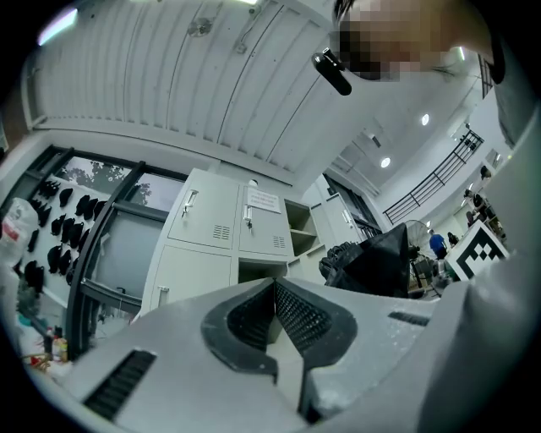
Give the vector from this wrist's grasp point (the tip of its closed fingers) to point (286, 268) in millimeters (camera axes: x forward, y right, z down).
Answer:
(512, 71, 217)

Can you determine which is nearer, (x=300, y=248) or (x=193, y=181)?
(x=193, y=181)

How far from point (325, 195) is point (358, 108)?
1.641 meters

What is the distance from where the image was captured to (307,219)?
1050 millimetres

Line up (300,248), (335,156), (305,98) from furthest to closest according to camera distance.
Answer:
1. (335,156)
2. (305,98)
3. (300,248)

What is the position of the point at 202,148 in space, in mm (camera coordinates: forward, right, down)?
(1431, -897, -874)

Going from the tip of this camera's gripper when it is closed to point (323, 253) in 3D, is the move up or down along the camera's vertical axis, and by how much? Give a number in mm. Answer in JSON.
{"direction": "down", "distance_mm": 88}

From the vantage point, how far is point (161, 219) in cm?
106.1

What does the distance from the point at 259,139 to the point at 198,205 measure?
1.428 meters

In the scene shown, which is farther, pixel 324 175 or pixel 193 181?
pixel 324 175

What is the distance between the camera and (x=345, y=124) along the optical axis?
1251 millimetres

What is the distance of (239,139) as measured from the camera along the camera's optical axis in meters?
1.552

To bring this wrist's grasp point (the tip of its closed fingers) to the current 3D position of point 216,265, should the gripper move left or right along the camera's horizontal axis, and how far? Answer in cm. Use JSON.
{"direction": "left", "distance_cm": 22.0}

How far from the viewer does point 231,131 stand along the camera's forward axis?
1.445 metres

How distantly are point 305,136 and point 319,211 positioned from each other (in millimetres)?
1236

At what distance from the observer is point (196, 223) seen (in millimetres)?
510

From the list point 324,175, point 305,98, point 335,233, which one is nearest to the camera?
point 335,233

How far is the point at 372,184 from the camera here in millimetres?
5173

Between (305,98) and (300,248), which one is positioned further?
(305,98)

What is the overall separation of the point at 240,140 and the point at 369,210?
5973mm

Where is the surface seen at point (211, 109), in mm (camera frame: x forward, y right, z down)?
(1180, -712, -1266)

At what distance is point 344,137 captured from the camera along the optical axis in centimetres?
133.4

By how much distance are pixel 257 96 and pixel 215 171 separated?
3.289 feet

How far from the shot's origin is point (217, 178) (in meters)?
0.719

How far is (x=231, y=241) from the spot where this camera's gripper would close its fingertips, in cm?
47.5

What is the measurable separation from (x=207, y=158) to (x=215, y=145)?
24.6 cm

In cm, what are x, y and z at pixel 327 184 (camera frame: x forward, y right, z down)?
(292.7, 136.5, -75.4)
